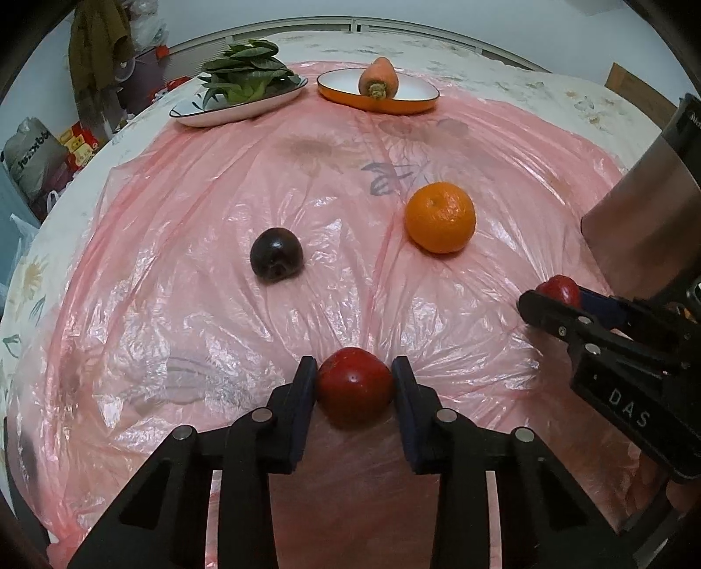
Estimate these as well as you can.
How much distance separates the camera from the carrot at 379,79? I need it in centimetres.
Roughly 23.3 cm.
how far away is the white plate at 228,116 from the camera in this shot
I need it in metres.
Roughly 0.222 m.
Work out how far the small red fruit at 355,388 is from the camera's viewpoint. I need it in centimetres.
Roughly 9.6 cm.
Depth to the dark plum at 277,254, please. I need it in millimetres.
Roughly 129 mm.
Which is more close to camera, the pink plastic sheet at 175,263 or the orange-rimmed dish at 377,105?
The pink plastic sheet.
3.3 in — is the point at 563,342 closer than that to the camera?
No.
